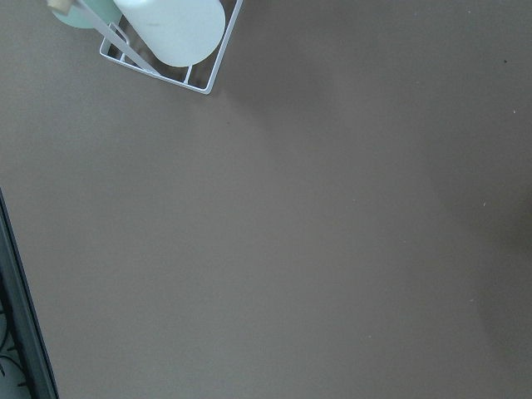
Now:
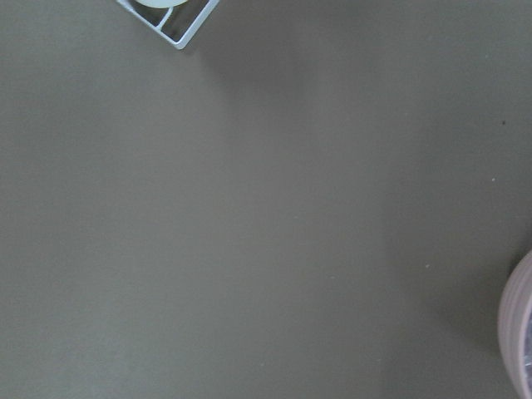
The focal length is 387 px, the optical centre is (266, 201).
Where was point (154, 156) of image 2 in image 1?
[214, 190]
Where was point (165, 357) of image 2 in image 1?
[280, 362]
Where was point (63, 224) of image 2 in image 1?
[155, 273]
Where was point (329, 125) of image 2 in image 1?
[355, 114]
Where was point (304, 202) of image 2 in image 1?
[356, 186]
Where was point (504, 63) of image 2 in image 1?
[487, 11]
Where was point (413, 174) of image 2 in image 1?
[442, 131]
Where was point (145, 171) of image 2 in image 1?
[211, 205]
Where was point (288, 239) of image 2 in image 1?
[353, 223]
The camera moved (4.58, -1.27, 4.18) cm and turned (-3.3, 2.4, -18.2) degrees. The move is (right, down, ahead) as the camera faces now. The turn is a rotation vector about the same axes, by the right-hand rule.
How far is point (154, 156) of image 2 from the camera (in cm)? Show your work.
In image 1: (214, 190)
Lens distortion: small
With the camera's turn undone = (214, 190) rotated by (3.3, -2.4, 18.2) degrees = (207, 149)
Disparity in x = 207 - 154 = 53 px
Pixels from centre = 207 - 266 = -59 px
Depth = (focal length · move right - pixels from centre · move ahead) / disparity = (387 · 4.58 - (-59) · 4.18) / 53 = (1772.46 - (-246.62)) / 53 = 2019.08 / 53 = 38.1 cm
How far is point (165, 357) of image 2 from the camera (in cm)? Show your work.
In image 1: (280, 362)
Lens distortion: small
With the camera's turn undone = (280, 362) rotated by (3.3, -2.4, 18.2) degrees = (217, 331)
Disparity in x = 217 - 165 = 52 px
Pixels from centre = 217 - 266 = -49 px
Depth = (focal length · move right - pixels from centre · move ahead) / disparity = (387 · 4.58 - (-49) · 4.18) / 52 = (1772.46 - (-204.82)) / 52 = 1977.28 / 52 = 38.0 cm
